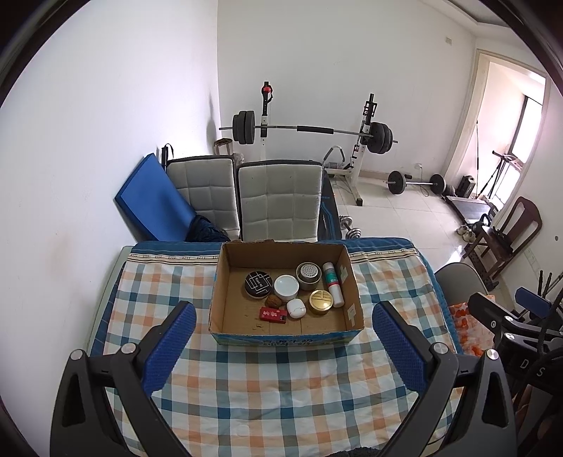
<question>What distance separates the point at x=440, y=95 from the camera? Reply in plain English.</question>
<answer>Close to 155.7cm.</answer>
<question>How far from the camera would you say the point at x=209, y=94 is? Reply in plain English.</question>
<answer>Estimated at 147.4cm.</answer>
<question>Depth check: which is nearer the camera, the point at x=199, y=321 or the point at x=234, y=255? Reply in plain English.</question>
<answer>That would be the point at x=199, y=321.</answer>
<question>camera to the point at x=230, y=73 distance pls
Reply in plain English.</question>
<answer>Depth: 158.1cm.</answer>
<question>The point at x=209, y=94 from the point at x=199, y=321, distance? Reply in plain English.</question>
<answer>I get 180.3cm.</answer>
